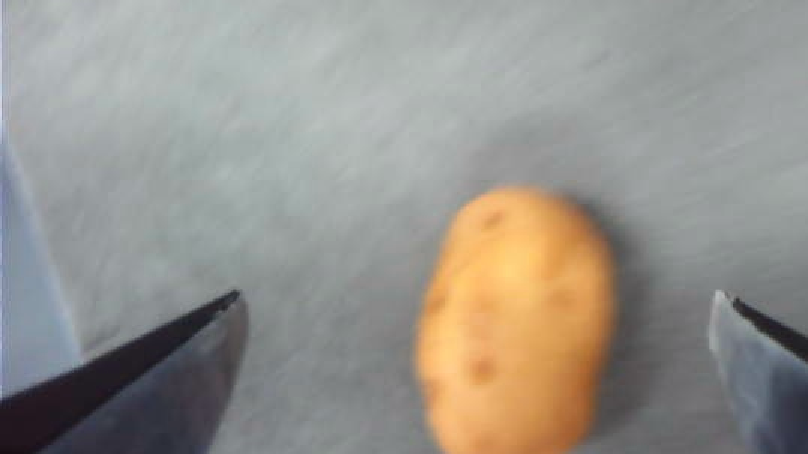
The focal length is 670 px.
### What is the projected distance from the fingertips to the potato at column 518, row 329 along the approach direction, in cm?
Close to 5.6 cm.

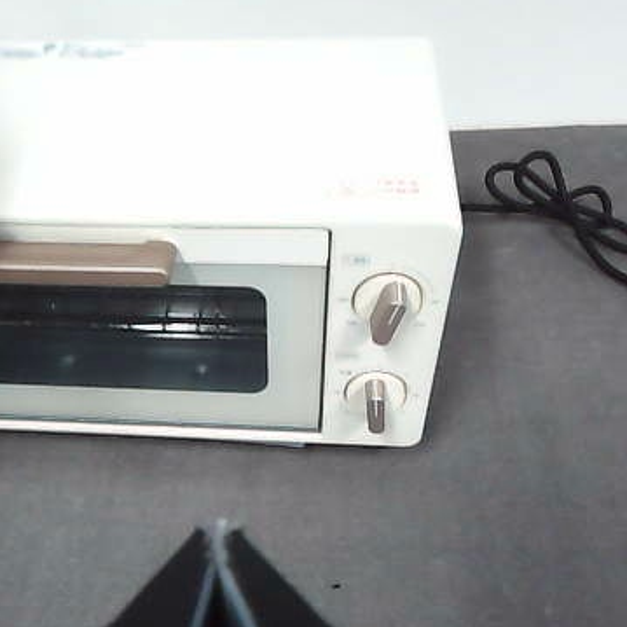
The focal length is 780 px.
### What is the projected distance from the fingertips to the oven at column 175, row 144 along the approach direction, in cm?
Close to 35.3 cm.

